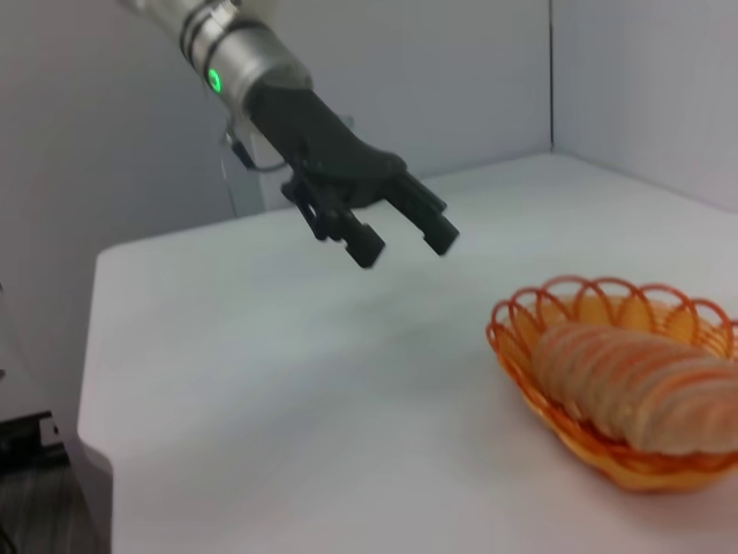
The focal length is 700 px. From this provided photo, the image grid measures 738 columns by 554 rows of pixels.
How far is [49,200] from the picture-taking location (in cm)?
88.4

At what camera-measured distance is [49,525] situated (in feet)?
3.946

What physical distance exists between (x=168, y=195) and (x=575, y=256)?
56.7cm

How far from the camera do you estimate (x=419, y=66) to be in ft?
2.756

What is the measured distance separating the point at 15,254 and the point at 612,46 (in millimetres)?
762

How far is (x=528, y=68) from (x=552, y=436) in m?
0.622

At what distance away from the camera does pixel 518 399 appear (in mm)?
432

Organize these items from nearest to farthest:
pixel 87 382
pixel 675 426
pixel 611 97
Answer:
1. pixel 675 426
2. pixel 87 382
3. pixel 611 97

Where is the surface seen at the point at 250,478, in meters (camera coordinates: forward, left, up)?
(0.396, 0.071, -0.113)

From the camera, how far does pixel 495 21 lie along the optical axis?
856 mm

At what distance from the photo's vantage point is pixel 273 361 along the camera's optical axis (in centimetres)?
51.7

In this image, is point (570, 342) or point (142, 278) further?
point (142, 278)

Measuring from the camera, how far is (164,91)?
896 mm

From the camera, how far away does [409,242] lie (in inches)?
27.72

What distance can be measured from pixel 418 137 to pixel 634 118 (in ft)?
0.837

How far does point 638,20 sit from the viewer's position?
72.6cm

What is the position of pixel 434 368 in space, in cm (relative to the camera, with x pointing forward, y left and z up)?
(47.8, -3.9, -6.2)

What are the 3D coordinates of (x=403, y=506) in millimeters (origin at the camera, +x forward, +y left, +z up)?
(359, -14, -116)

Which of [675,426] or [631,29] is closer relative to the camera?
[675,426]

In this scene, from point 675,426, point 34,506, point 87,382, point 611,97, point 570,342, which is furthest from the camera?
point 34,506

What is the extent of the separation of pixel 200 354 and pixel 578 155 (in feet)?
1.875

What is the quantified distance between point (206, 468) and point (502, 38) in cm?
66.2

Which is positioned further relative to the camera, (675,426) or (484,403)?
(484,403)
